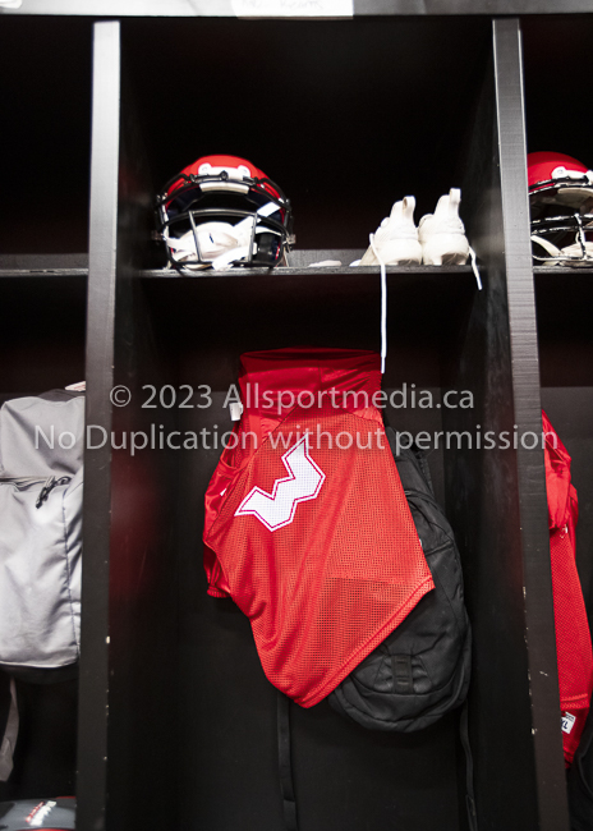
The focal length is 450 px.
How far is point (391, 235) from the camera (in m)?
0.859
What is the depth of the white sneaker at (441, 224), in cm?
84.3
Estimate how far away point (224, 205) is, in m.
0.866
